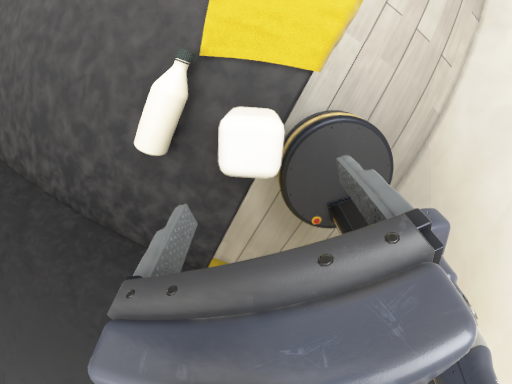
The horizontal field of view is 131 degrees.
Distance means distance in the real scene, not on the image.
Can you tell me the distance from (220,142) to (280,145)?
0.080 meters

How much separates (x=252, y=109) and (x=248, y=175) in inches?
4.44

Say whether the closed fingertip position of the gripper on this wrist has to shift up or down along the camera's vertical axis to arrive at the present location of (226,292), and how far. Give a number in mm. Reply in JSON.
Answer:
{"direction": "down", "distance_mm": 28}

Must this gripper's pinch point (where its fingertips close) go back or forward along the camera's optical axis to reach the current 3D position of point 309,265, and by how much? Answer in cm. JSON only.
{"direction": "back", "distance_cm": 9.7}

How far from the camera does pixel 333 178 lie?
0.977 metres

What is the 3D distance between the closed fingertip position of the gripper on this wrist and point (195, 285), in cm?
9.8

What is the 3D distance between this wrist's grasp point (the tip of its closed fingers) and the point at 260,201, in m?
1.177

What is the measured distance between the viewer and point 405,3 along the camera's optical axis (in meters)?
0.730

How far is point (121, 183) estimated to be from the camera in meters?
0.456

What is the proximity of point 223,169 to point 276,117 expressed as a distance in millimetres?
103

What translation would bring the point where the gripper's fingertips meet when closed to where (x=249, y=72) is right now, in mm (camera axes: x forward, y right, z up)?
(197, -16, 210)

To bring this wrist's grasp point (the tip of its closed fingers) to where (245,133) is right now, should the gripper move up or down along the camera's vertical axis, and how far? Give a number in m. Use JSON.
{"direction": "up", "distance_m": 0.075}

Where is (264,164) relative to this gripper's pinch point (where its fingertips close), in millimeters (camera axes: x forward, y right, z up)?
(141, 7, 38)

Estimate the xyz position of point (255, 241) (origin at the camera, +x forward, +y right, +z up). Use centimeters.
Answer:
(147.9, -0.3, -33.3)

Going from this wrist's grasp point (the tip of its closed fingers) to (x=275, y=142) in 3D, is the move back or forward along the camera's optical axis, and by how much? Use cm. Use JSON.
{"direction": "forward", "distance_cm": 12.8}

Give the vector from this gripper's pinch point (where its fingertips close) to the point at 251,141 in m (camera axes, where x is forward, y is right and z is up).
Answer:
(0.126, -0.010, 0.066)

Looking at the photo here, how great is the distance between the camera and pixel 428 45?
0.834 metres

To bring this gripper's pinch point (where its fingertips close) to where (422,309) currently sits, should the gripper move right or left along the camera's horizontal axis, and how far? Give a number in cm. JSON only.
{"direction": "right", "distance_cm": 3.1}

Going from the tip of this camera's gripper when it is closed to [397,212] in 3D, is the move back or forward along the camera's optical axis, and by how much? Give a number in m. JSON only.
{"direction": "back", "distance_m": 0.078}

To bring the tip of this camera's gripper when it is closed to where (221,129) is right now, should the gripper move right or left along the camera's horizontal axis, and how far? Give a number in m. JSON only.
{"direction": "left", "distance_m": 0.049}
